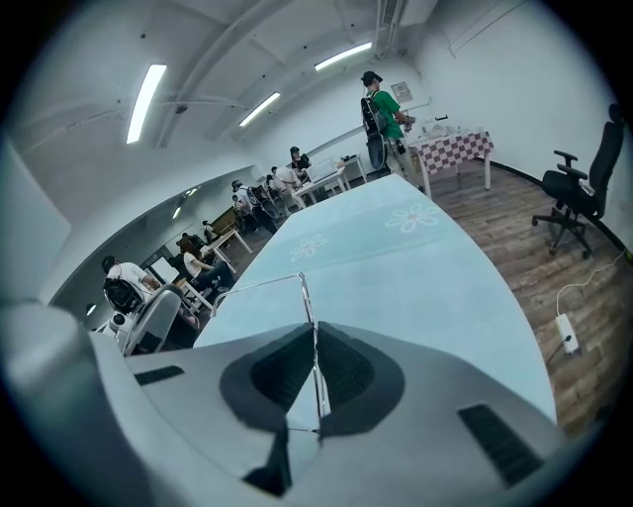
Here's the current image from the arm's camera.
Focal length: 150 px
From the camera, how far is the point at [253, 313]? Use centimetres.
37.3
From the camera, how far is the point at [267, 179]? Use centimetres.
409.0
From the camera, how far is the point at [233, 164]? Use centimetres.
367.0
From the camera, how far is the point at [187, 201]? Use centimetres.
403.7
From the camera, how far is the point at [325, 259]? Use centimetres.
42.2
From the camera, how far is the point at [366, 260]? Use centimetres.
34.0
